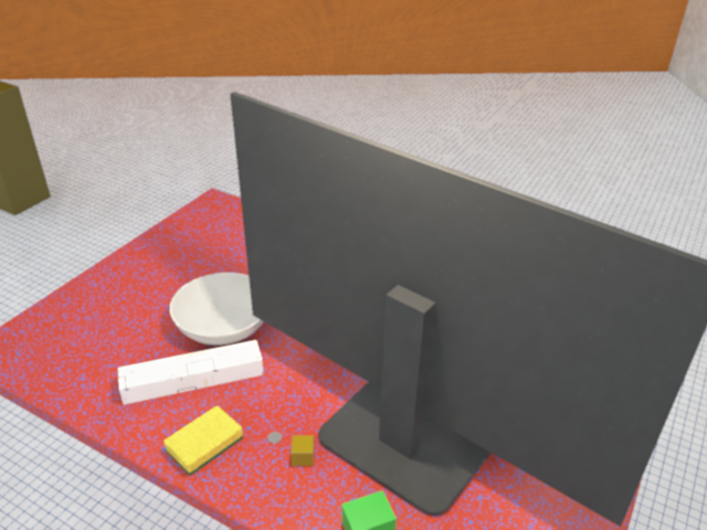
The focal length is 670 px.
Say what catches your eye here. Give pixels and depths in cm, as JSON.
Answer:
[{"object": "sponge", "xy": [203, 440], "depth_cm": 95.1}, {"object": "bowl", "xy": [215, 309], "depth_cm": 121.0}, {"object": "box", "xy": [189, 372], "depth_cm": 104.3}, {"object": "block", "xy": [303, 451], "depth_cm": 93.1}]

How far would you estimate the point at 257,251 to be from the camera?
98.9 cm

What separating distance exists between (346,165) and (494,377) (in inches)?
12.09

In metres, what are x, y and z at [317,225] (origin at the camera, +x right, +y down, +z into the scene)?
(-0.047, -0.051, 0.876)

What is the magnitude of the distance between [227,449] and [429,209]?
1.567 ft

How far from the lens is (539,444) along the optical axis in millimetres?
806

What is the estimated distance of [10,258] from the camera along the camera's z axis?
2.648 m

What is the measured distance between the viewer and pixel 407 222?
772 mm

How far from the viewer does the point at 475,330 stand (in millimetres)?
784

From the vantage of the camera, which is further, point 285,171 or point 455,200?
point 285,171

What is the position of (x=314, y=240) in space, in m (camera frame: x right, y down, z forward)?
(-0.052, -0.033, 0.894)

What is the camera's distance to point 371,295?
87.3 cm

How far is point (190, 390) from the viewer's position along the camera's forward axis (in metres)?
1.059

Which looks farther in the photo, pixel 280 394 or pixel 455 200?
pixel 280 394

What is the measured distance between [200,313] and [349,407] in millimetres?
344

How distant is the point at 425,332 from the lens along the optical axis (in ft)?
2.668

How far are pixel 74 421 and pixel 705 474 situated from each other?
5.502 ft
